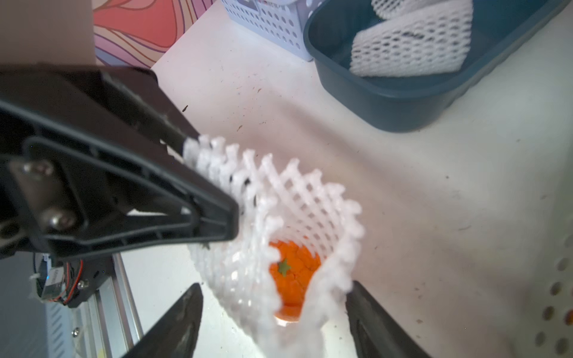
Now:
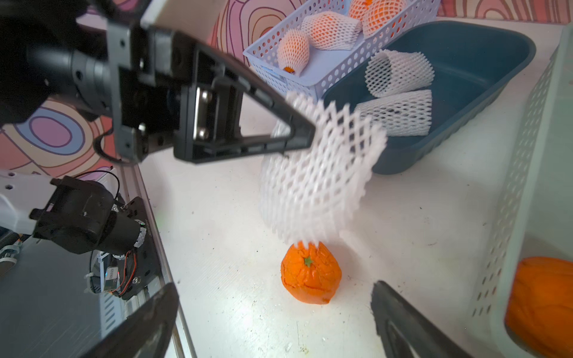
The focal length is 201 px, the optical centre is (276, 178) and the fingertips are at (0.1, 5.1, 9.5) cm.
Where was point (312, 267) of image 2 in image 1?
[290, 275]
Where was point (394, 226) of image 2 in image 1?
[409, 204]
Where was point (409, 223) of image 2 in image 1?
[431, 199]
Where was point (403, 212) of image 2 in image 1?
[422, 184]
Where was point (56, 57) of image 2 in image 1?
out of view
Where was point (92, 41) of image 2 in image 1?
out of view
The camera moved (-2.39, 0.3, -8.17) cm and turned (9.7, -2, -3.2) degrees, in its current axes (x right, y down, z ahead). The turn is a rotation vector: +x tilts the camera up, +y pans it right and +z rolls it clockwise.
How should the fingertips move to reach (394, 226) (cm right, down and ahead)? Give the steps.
Match in image 1: (409, 204)
Lens distortion: small
With the camera's turn undone = (409, 204) rotated by (-9.7, 2, 3.2) degrees = (422, 249)
Disparity in x = 422 - 394 = 28 px
Pixels from centre = 422 - 276 = 146 px
Depth = (focal length × move right - pixels from centre × move ahead) / disparity = (201 × (-2.39) - 146 × (-8.17)) / 28 = (-480.39 - (-1192.82)) / 28 = 712.43 / 28 = 25.4 cm
Right of the camera ≈ 14.9 cm
Down from the camera ≈ 5.7 cm
From the fingertips = (right, down, depth) - fingertips = (14.9, 5.7, 25.4) - (0.1, 5.1, 9.5) = (14.8, 0.6, 15.9) cm
Between the fingers? no
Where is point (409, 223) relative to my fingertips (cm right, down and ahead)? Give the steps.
Match in image 1: (431, 199)
Lens distortion: small
With the camera's turn undone = (431, 199) rotated by (-9.7, 2, 3.2) degrees = (446, 245)
Disparity in x = 446 - 409 = 37 px
Pixels from centre = 446 - 276 = 170 px
Depth = (focal length × move right - pixels from centre × move ahead) / disparity = (201 × (-2.39) - 170 × (-8.17)) / 37 = (-480.39 - (-1388.9)) / 37 = 908.51 / 37 = 24.6 cm
Right of the camera ≈ 16.4 cm
Down from the camera ≈ 5.1 cm
From the fingertips = (right, down, depth) - fingertips = (16.4, 5.1, 24.6) - (0.1, 5.1, 9.5) = (16.3, 0.0, 15.1) cm
Between the fingers? no
